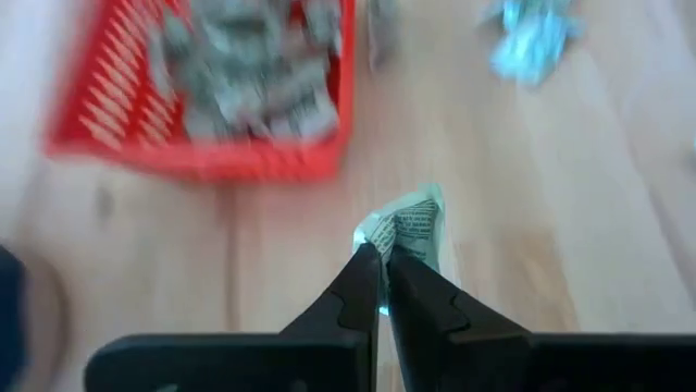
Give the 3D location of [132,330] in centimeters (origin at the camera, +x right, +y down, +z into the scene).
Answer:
(-9.7, 5.8, 15.4)

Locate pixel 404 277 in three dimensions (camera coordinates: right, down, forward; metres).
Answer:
(0.012, 0.018, 0.083)

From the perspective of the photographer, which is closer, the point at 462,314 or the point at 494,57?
the point at 462,314

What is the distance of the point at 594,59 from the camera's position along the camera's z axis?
0.18 metres

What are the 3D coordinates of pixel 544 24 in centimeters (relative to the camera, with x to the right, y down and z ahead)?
(9.7, -8.8, 17.5)

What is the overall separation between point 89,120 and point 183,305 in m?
0.09

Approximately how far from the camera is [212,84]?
171 mm

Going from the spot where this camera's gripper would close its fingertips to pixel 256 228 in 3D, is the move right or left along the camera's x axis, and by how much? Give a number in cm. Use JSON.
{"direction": "left", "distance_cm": 5.4}

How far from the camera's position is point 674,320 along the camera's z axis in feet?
0.44

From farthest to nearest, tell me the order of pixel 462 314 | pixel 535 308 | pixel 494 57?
pixel 494 57 → pixel 535 308 → pixel 462 314

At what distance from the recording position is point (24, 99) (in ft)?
0.68

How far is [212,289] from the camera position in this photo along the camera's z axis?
0.16 m

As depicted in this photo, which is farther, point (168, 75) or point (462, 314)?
point (168, 75)

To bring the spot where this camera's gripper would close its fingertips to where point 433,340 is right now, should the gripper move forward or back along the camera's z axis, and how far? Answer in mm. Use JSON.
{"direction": "back", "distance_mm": 47}

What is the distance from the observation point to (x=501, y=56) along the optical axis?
179 millimetres

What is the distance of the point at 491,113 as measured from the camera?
0.17 metres

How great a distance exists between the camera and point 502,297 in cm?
14.4

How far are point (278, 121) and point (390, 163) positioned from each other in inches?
2.22

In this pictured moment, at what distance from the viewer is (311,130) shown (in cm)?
16.1

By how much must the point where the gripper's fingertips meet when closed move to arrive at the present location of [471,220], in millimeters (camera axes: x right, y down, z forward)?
(43, -10, 46)

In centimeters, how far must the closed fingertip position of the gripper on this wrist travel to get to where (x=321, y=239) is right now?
5.6

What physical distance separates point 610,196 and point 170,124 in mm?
208

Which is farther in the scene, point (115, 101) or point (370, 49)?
point (370, 49)

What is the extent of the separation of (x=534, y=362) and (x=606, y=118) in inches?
6.89

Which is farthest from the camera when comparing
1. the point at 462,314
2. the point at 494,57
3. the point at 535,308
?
the point at 494,57

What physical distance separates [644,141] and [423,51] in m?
0.11

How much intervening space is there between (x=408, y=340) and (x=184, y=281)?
0.394 ft
